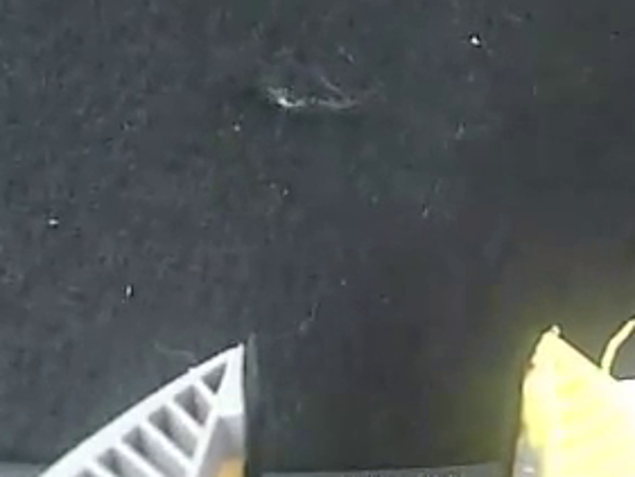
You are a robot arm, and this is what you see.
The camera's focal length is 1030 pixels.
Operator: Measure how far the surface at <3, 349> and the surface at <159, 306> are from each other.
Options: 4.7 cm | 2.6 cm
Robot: 2.6 cm
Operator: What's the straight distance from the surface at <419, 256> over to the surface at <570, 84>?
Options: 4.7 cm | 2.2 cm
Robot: 4.7 cm
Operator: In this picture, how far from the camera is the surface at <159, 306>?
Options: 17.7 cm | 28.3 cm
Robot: 17.7 cm
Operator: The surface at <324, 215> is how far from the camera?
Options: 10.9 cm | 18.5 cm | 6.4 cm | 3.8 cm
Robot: 18.5 cm
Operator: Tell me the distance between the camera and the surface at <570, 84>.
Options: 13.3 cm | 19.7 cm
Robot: 19.7 cm
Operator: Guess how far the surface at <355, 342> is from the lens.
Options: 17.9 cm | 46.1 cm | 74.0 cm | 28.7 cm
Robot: 17.9 cm
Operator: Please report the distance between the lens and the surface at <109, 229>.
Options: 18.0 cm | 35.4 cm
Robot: 18.0 cm
